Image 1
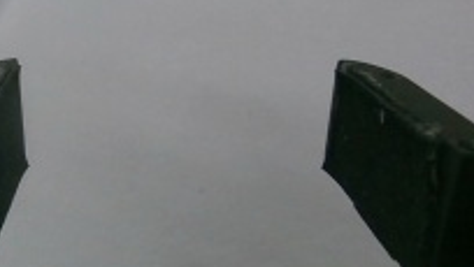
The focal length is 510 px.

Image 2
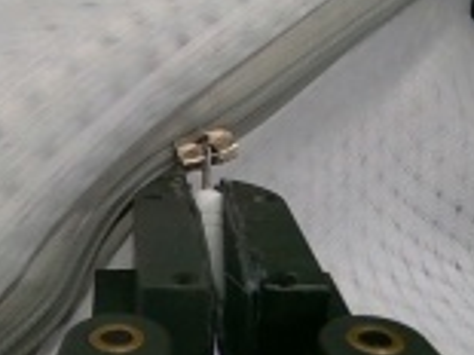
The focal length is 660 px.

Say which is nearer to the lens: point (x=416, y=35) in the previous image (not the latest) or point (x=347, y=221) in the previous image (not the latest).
point (x=347, y=221) in the previous image (not the latest)

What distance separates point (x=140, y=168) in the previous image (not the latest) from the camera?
16.5 cm

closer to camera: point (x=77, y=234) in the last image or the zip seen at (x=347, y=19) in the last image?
point (x=77, y=234) in the last image

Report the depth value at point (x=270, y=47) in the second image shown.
11.6 cm

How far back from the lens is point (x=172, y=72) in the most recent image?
11.4 cm

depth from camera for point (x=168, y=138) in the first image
17.3 cm

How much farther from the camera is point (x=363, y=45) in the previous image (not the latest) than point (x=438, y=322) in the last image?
2.7 cm

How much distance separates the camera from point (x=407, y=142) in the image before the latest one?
8.6 cm

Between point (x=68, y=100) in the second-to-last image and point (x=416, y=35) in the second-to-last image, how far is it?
13.4 cm

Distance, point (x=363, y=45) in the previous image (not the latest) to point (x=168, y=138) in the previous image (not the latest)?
8.3 cm

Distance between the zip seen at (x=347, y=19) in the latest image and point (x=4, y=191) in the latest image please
7.5 cm

